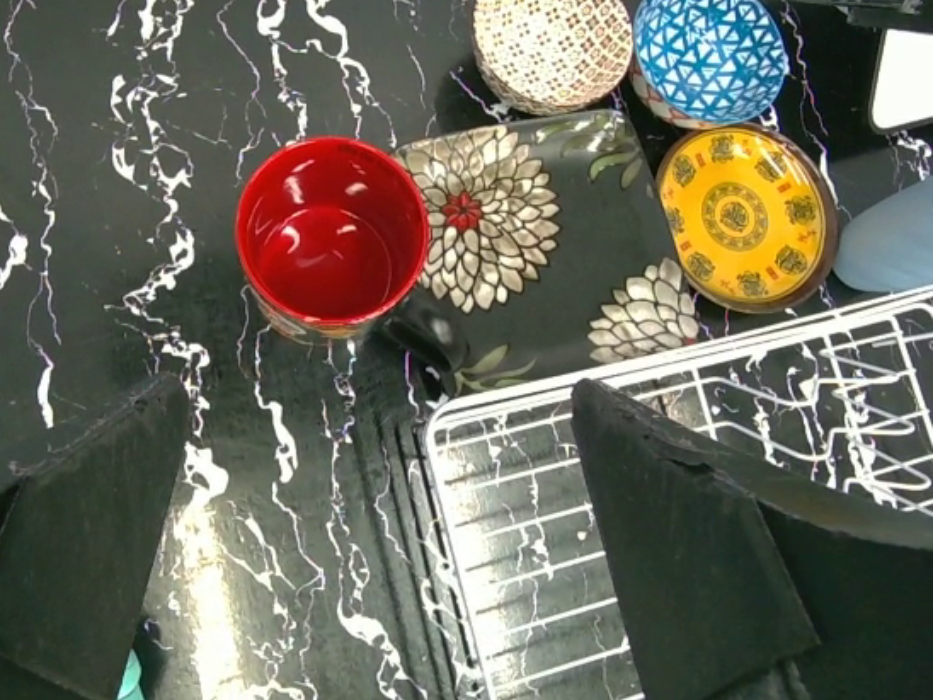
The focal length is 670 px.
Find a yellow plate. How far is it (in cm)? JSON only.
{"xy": [753, 218], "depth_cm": 51.1}
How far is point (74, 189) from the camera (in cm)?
44.9
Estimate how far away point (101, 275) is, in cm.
44.1
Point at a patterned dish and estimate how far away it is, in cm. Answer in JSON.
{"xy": [552, 273], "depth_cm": 47.6}
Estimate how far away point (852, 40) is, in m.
0.562
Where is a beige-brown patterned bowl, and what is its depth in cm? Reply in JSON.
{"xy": [552, 38], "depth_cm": 46.0}
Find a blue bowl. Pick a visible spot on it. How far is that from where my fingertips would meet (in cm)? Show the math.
Where the fingertips would meet: pixel (382, 387), depth ~ 14.9 cm
Blue bowl: pixel (707, 40), depth ~ 48.4 cm
Ahead = object depth - fingertip depth = 48.4 - 14.9 = 33.5 cm
Right of the fingertips ~ 23.5 cm
Down from the fingertips ~ -21.1 cm
Total distance = sqrt(ahead**2 + right**2 + down**2) = sqrt(33.5**2 + 23.5**2 + (-21.1)**2) = 46.0 cm
